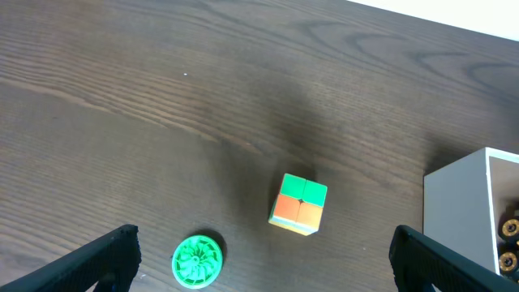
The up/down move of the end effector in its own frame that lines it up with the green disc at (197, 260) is 15 centimeters down.
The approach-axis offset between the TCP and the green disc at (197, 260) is 12 centimeters.
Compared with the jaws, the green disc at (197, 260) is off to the left.
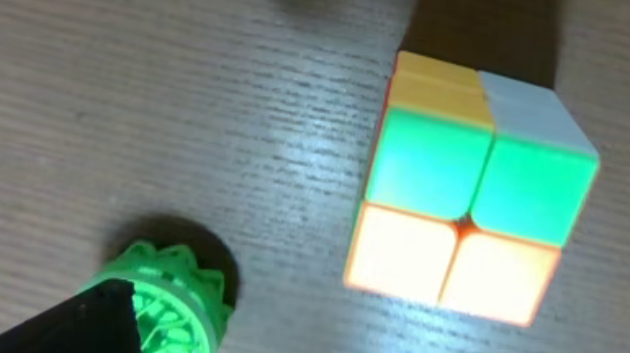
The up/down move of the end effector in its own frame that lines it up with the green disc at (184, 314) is 6 centimeters down.
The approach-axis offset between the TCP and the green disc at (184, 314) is 6 centimeters.
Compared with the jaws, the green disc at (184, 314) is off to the left.
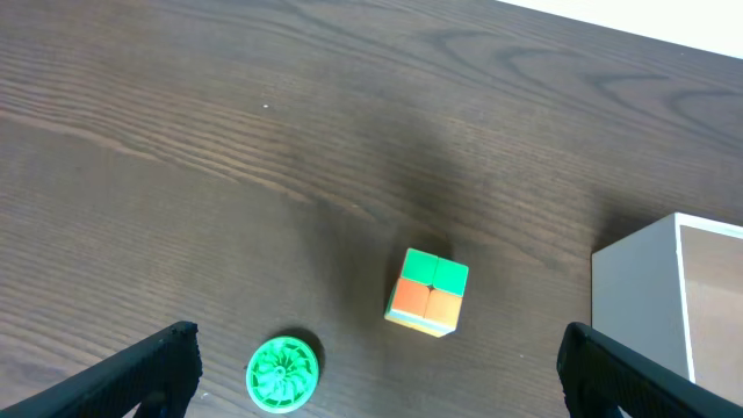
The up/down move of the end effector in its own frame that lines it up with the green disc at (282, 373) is 15 centimeters down.
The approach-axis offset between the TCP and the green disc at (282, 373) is 12 centimeters.
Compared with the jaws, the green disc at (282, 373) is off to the left.
